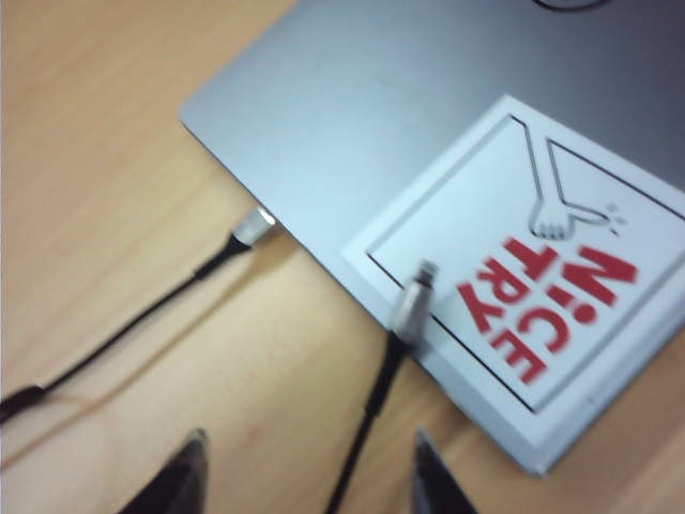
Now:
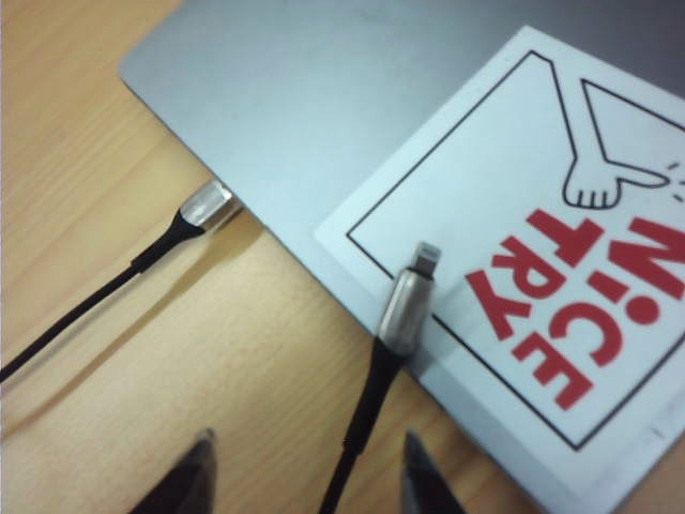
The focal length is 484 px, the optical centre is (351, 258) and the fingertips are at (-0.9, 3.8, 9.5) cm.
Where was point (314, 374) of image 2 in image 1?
[340, 361]
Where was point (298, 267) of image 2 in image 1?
[327, 278]
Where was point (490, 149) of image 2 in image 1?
[476, 190]
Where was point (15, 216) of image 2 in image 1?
[86, 232]
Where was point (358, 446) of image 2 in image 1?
[375, 410]
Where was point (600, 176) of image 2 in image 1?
[558, 213]
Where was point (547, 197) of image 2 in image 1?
[518, 228]
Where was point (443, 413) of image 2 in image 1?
[439, 389]
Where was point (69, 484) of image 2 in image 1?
[137, 452]
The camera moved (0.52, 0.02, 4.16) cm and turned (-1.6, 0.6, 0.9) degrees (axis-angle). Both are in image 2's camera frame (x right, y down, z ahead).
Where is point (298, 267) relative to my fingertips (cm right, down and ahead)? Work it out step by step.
In image 1: (327, 278)
Lens distortion: small
With the camera's turn undone = (327, 278) rotated by (1.6, -0.6, -0.9) degrees = (322, 265)
Parallax in x = 322 - 298 = 24 px
Pixels from centre = 322 - 351 = -29 px
Depth = (focal length * move right - pixels from centre * move ahead) / parallax = (484 * 0.52 - (-29) * 4.16) / 24 = (251.68 - (-120.64)) / 24 = 372.32 / 24 = 15.5 cm
Right of the camera = (x - centre x) * depth / focal length = (298 - 351) * 15.5 / 484 = -1.7 cm
Down from the camera = (y - centre y) * depth / focal length = (267 - 258) * 15.5 / 484 = 0.3 cm
Offset = (right, down, depth) - fingertips = (-1.7, 0.3, 15.5) - (-0.9, 3.8, 9.5) = (-0.8, -3.5, 6.0) cm
Between the fingers? no
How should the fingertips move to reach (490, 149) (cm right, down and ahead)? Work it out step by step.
In image 1: (476, 190)
Lens distortion: small
With the camera's turn undone = (476, 190) rotated by (1.6, -0.6, -0.9) degrees = (470, 174)
Parallax in y = 174 - 149 = 25 px
Pixels from centre = 174 - 258 = -84 px
Depth = (focal length * move down - pixels from centre * move ahead) / parallax = (484 * 0.02 - (-84) * 4.16) / 25 = (9.68 - (-349.44)) / 25 = 359.12 / 25 = 14.4 cm
Right of the camera = (x - centre x) * depth / focal length = (490 - 351) * 14.4 / 484 = 4.1 cm
Down from the camera = (y - centre y) * depth / focal length = (149 - 258) * 14.4 / 484 = -3.2 cm
Offset = (right, down, depth) - fingertips = (4.1, -3.2, 14.4) - (-0.9, 3.8, 9.5) = (5.0, -7.0, 4.9) cm
Between the fingers? no
